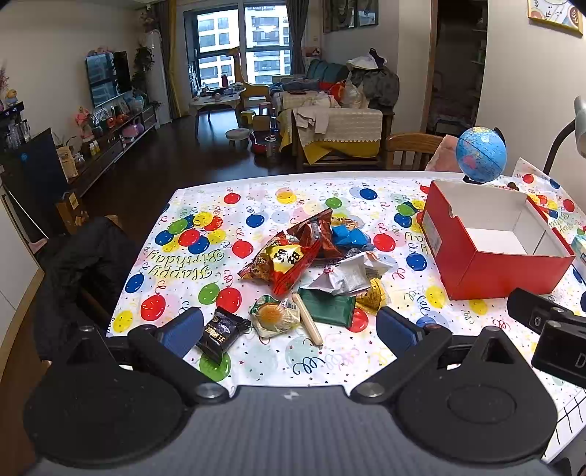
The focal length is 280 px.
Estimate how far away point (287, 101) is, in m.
2.35
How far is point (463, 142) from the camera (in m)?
0.51
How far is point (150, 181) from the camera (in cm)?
230.0
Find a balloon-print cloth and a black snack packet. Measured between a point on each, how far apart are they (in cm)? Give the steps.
Balloon-print cloth: at (212, 229), depth ≈ 53.0 cm
Black snack packet: at (224, 328), depth ≈ 33.2 cm
Offset across the image ≈ 15.4 cm
Depth offset = 53.0 − 33.2 = 19.8 cm
Distance = √(offset across the image² + depth offset²) = √(15.4² + 19.8²) = 25.1 cm
